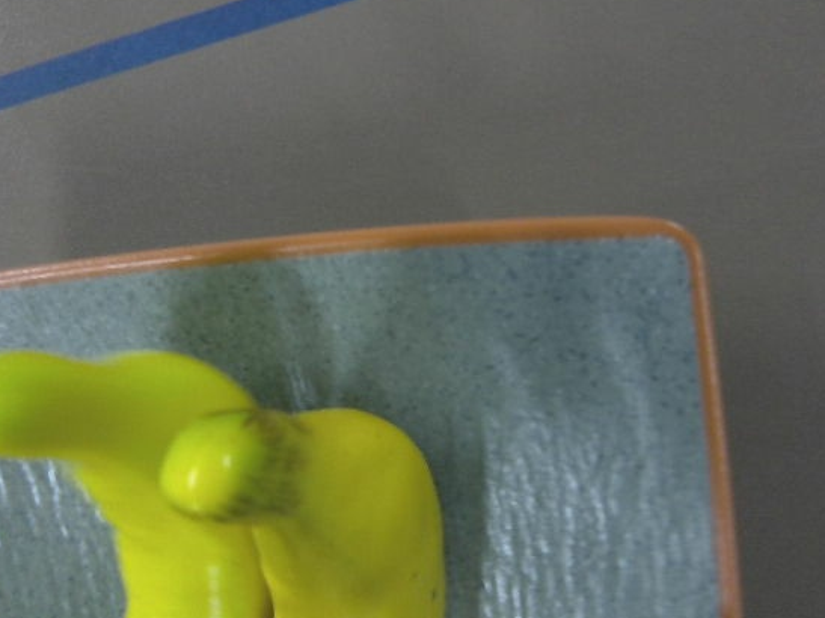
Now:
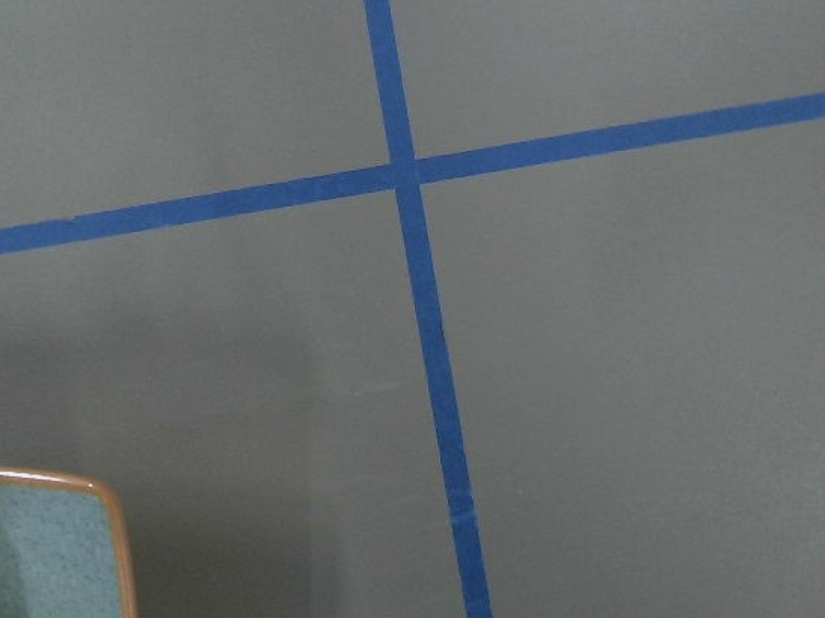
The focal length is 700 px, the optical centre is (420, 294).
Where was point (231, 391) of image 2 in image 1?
[683, 159]
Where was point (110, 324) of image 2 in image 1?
[506, 84]
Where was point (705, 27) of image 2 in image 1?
out of view
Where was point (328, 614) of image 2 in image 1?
out of view
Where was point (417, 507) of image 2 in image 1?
out of view
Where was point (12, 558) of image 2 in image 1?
[491, 367]
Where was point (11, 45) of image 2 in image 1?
out of view
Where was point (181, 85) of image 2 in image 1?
out of view
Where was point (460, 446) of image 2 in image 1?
out of view
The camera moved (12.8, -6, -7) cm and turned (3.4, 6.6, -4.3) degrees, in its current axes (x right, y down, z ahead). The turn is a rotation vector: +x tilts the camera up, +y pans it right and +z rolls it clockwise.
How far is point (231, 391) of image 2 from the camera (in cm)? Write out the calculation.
In image 1: (683, 159)
Lens distortion: small
With the camera's turn undone = (683, 159) rotated by (-3.4, -6.6, 4.3) degrees = (600, 222)
Shift in x = 600 - 231 = 369 px
Pixels from centre = 600 - 420 = 180 px
Depth = (focal length × move right - pixels from centre × move ahead) / shift = (700 × 12.8 - 180 × (-7)) / 369 = (8960 - (-1260)) / 369 = 10220 / 369 = 27.7 cm
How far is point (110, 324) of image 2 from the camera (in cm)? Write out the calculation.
In image 1: (506, 84)
Lens distortion: small
With the camera's turn undone = (506, 84) rotated by (-3.4, -6.6, 4.3) degrees = (438, 134)
Shift in x = 438 - 110 = 328 px
Pixels from centre = 438 - 420 = 18 px
Depth = (focal length × move right - pixels from centre × move ahead) / shift = (700 × 12.8 - 18 × (-7)) / 328 = (8960 - (-126)) / 328 = 9086 / 328 = 27.7 cm
